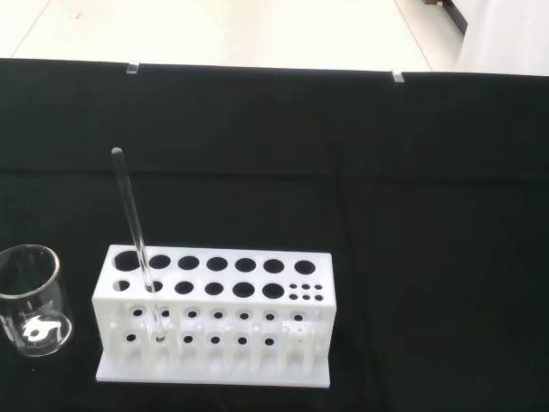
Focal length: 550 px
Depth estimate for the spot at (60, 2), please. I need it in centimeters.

Estimated at 281.1 cm.

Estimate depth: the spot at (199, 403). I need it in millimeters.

About 532 mm from the camera.

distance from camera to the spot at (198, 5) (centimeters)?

Roughly 292.4 cm from the viewpoint.

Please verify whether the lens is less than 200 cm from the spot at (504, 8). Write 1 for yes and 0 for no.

1

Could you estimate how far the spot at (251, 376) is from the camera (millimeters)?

About 552 mm.

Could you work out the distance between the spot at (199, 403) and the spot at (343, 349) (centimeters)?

Roughly 15.8 cm in a straight line.

